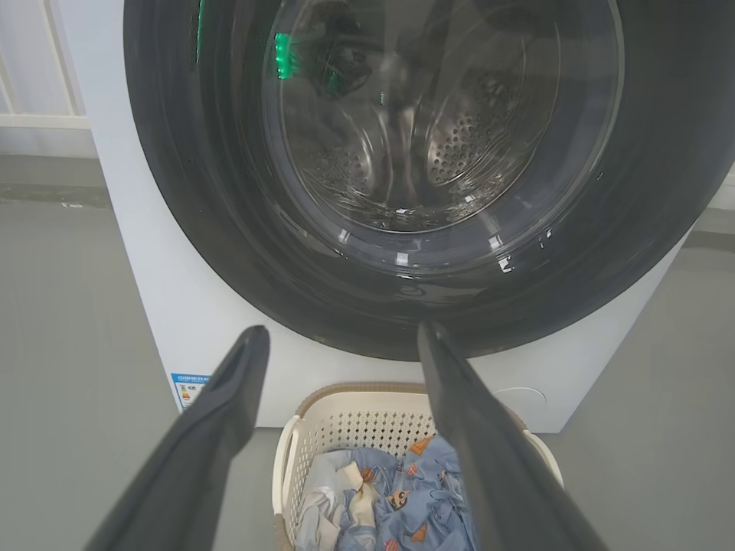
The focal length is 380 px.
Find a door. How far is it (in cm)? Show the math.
Location: (209, 192)
Opposite edges: (155, 180), (721, 180)
Span in pixels = 721 - 155 = 566 px
Physical span ≈ 45.8 cm
Depth = focal length · physical span / span in pixels = 380 · 45.8 / 566 = 30.7 cm
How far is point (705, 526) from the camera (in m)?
0.48
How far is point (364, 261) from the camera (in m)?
0.40
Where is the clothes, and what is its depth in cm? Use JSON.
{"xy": [416, 490], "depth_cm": 44.1}
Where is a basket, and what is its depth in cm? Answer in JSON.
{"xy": [354, 422], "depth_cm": 51.0}
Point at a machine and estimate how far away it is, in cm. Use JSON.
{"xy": [201, 306], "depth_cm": 42.2}
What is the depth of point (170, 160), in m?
0.30
